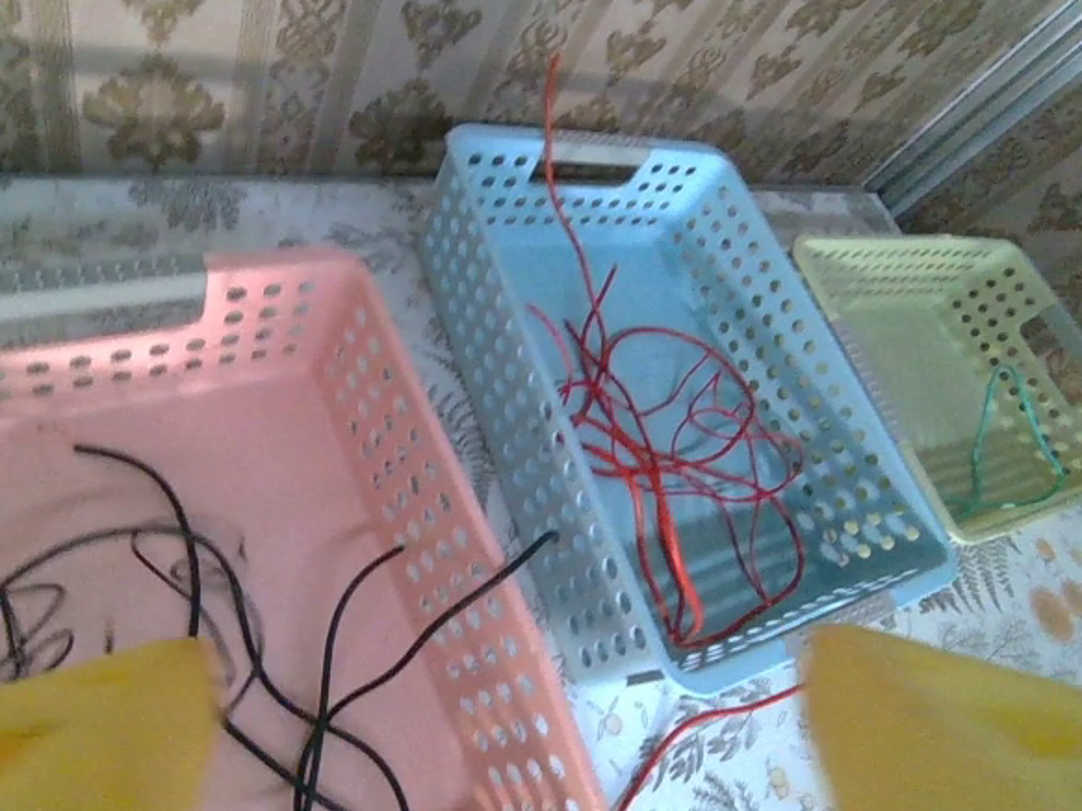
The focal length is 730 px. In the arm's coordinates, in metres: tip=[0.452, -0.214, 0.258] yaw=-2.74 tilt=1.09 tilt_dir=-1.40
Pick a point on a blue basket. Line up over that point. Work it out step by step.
Blue basket: at (704, 268)
Spot straight below the gripper: (260, 808)
Gap right in the picture ≈ 0.233 m
Gap up in the picture ≈ 0.326 m
Picture right, in the arm's axes = (cos(yaw), sin(yaw)) = (cos(-2.74), sin(-2.74)) = (-0.920, -0.391)
Picture up, in the arm's axes = (-sin(yaw), cos(yaw)) = (0.391, -0.920)
Move = gap right * picture right + gap up * picture up = 0.233 * (-0.920, -0.391) + 0.326 * (0.391, -0.920) = (-0.087, -0.391) m
New position = tip + move = (0.452, -0.214) + (-0.087, -0.391) = (0.365, -0.605) m
Length of the move = sqrt((-0.087)^2 + (-0.391)^2) = 0.401 m
Lined up before the move (within 0.02 m)? 0.401 >= 0.02, so no
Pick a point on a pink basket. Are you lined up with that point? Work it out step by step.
Pink basket: at (284, 416)
Spot straight below the gripper: (260, 808)
Gap right in the picture ≈ -0.017 m (measured in the arm's xy plane; from this camera angle, the point appears right of the landing spot)
Gap up in the picture ≈ 0.164 m
Picture right, in the arm's axes = (cos(yaw), sin(yaw)) = (cos(-2.74), sin(-2.74)) = (-0.920, -0.391)
Picture up, in the arm's axes = (-sin(yaw), cos(yaw)) = (0.391, -0.920)
Move = gap right * picture right + gap up * picture up = -0.017 * (-0.920, -0.391) + 0.164 * (0.391, -0.920) = (0.080, -0.144) m
New position = tip + move = (0.452, -0.214) + (0.080, -0.144) = (0.532, -0.358) m
Length of the move = sqrt(0.080^2 + (-0.144)^2) = 0.165 m
Lined up (within 0.02 m)? 0.165 >= 0.02, so no
